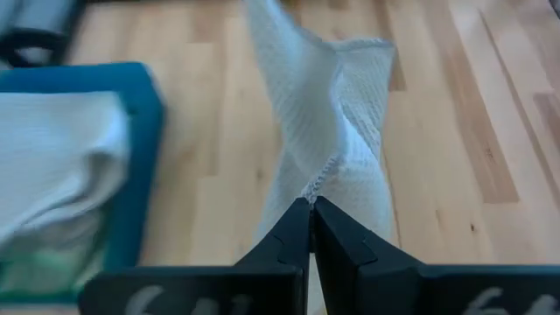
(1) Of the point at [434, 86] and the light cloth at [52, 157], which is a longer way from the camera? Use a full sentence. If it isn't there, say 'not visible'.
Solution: Out of the point at [434, 86] and the light cloth at [52, 157], the one further from the camera is the point at [434, 86].
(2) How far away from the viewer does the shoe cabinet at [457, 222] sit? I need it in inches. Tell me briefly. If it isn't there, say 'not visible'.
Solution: not visible
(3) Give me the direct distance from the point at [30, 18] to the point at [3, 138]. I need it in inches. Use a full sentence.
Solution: The Euclidean distance from the point at [30, 18] to the point at [3, 138] measures 10.4 inches.
